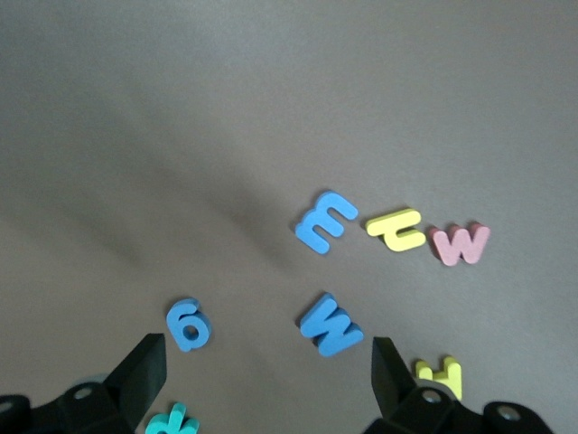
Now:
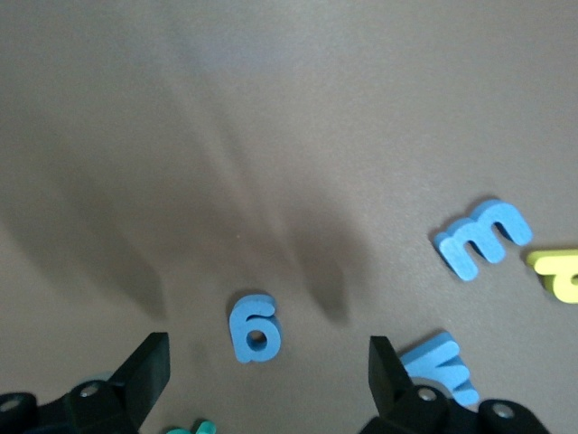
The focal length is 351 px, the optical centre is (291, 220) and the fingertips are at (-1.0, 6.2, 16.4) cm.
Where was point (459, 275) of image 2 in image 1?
[317, 251]
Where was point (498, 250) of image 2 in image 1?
[338, 226]
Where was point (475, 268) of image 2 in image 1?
[326, 243]
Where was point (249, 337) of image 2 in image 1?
[185, 331]
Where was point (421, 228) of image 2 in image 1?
[282, 222]
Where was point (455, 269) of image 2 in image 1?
[313, 247]
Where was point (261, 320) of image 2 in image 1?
[190, 317]
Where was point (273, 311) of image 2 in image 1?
[196, 308]
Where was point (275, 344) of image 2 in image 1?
[205, 333]
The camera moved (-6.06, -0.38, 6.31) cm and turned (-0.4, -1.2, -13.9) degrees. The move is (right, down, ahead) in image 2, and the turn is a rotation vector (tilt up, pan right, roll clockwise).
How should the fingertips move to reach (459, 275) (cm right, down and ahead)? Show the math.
Same point in image 1: (317, 251)
Lens distortion: small
Corrected for the turn = (317, 251) rotated by (0.4, 1.2, 13.9) degrees = (316, 255)
Disparity in x = 316 − 459 = -143 px
Pixels from centre = 316 − 291 = 25 px
Depth = (focal length × move right − pixels from centre × move ahead) / disparity = (351 × (-6.06) − 25 × 6.31) / (-143) = (-2127.06 − 157.75) / (-143) = -2284.81 / (-143) = 16.0 cm
Right of the camera = (x − centre x) × depth / focal length = (459 − 291) × 16.0 / 351 = 7.7 cm
Down from the camera = (y − centre y) × depth / focal length = (275 − 220) × 16.0 / 351 = 2.5 cm
Offset = (right, down, depth) − fingertips = (7.7, 2.5, 16.0) − (-1.0, 6.2, 16.4) = (8.7, -3.7, -0.4) cm
If I closed now, would that point be between the fingertips? no
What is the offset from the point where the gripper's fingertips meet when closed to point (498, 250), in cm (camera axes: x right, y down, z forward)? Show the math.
Same point in image 1: (338, 226)
Lens distortion: small
Corrected for the turn = (338, 226) rotated by (0.4, 1.2, 13.9) degrees = (343, 236)
Disparity in x = 343 − 498 = -155 px
Pixels from centre = 343 − 291 = 52 px
Depth = (focal length × move right − pixels from centre × move ahead) / disparity = (351 × (-6.06) − 52 × 6.31) / (-155) = (-2127.06 − 328.12) / (-155) = -2455.18 / (-155) = 15.8 cm
Right of the camera = (x − centre x) × depth / focal length = (498 − 291) × 15.8 / 351 = 9.3 cm
Down from the camera = (y − centre y) × depth / focal length = (250 − 220) × 15.8 / 351 = 1.4 cm
Offset = (right, down, depth) − fingertips = (9.3, 1.4, 15.8) − (-1.0, 6.2, 16.4) = (10.3, -4.8, -0.6) cm
If I closed now, would that point be between the fingertips? no
